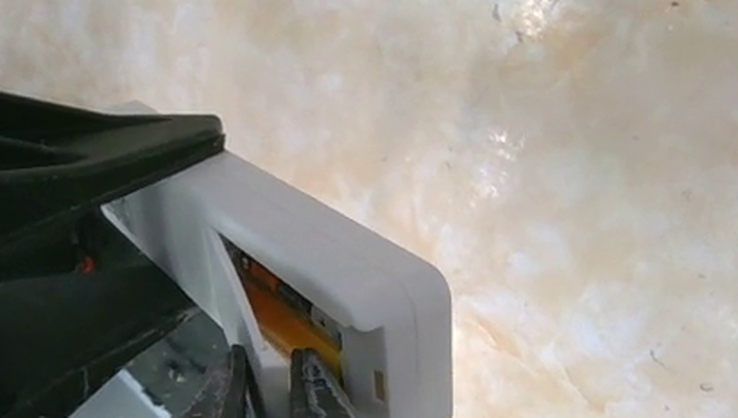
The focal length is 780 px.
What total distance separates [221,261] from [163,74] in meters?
0.27

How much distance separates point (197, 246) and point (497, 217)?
14.1 cm

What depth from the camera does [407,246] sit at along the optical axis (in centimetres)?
32.1

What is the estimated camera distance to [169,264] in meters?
0.20

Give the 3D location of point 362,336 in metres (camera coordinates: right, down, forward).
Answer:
(-0.001, 0.022, 0.132)

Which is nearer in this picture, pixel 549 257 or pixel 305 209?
pixel 305 209

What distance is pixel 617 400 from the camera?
0.27 m

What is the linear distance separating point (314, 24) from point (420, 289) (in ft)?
0.69

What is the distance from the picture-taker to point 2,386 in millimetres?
168

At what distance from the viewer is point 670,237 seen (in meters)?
0.25

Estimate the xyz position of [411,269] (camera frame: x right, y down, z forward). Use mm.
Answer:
(7, 11, 139)

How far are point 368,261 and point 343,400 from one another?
35mm

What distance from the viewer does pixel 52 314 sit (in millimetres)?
192

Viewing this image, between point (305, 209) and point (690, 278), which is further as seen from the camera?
point (690, 278)

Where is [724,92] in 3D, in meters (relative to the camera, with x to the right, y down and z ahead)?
(0.099, -0.032, 0.230)

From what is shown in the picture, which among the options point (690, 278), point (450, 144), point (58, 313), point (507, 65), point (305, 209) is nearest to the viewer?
point (305, 209)

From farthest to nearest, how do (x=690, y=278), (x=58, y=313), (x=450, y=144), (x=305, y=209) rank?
(x=450, y=144) > (x=690, y=278) > (x=58, y=313) > (x=305, y=209)

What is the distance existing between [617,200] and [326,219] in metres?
0.13

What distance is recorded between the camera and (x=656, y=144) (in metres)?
0.24

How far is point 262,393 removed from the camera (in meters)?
0.12

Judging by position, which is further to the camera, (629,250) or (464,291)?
(464,291)

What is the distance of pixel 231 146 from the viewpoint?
1.250ft

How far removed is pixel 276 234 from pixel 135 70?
0.988 feet
